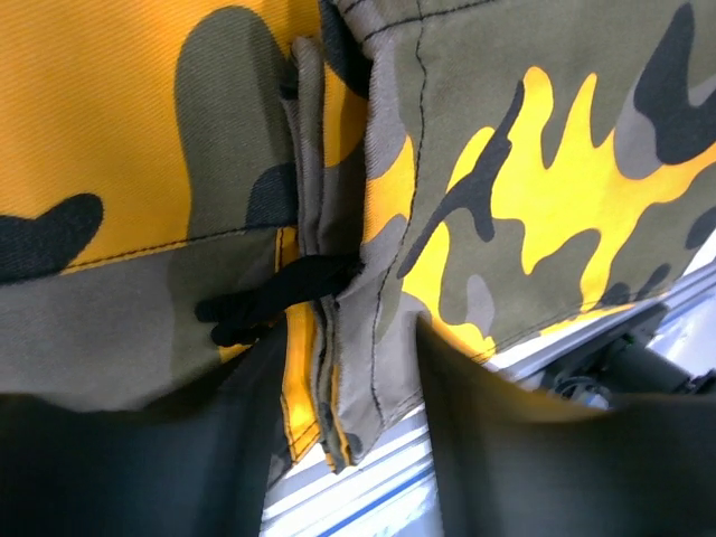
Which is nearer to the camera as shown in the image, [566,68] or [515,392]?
[515,392]

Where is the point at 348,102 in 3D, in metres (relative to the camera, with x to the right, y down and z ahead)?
(-0.003, -0.042, 0.109)

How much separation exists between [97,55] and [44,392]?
82mm

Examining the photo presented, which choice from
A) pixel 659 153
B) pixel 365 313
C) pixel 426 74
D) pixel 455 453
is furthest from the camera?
pixel 659 153

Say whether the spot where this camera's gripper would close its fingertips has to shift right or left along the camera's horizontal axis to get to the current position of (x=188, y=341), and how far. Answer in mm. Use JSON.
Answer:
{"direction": "left", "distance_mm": 48}

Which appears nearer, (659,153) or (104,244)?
(104,244)

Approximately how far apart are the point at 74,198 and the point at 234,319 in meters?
0.055

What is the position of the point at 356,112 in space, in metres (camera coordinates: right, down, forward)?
(-0.001, -0.040, 0.111)

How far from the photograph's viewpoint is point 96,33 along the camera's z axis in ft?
0.257

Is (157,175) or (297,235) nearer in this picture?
(157,175)

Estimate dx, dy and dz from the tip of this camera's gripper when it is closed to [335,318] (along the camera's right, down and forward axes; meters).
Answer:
(-0.004, -0.003, -0.008)

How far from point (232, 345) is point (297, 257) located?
0.114ft

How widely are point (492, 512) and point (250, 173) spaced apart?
90 millimetres

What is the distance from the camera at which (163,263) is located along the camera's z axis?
0.112 meters

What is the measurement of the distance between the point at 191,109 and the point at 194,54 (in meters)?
0.011

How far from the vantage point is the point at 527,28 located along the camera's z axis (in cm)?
13.5

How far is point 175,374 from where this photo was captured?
0.440 ft

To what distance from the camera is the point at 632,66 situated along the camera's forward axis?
17.9 cm

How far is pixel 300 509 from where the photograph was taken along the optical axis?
0.788ft

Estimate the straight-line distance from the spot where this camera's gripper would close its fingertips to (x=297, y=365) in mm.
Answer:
26

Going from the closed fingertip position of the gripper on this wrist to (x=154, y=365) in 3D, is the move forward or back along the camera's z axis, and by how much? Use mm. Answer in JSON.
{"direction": "back", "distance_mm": 21}

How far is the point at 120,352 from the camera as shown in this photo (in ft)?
0.389

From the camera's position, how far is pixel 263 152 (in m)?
0.111

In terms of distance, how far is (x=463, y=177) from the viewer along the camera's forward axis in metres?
0.155

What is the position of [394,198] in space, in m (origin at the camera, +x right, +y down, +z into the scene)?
(0.010, -0.021, 0.127)

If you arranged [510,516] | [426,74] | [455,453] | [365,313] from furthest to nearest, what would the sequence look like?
[365,313] > [426,74] > [455,453] > [510,516]

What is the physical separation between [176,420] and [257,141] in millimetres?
70
